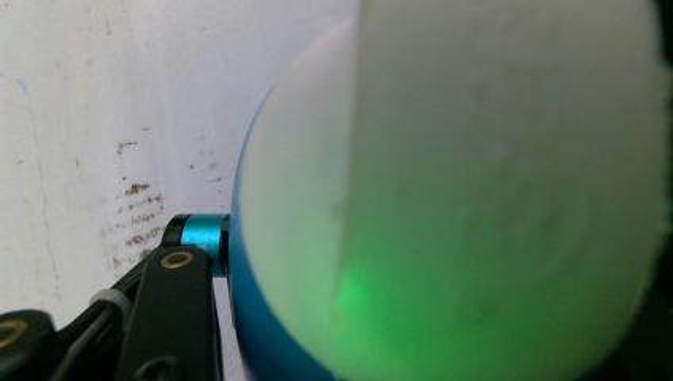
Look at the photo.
What's the depth of point (92, 59) in this frame? (Unit: meters) Answer in JSON. -> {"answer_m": 0.255}
What distance is point (146, 100) from the camera at? (Unit: meters) Answer in JSON. -> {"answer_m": 0.250}
Find the distance between point (62, 113) and point (188, 56). (Unit: meters) Answer in JSON. -> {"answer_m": 0.098}
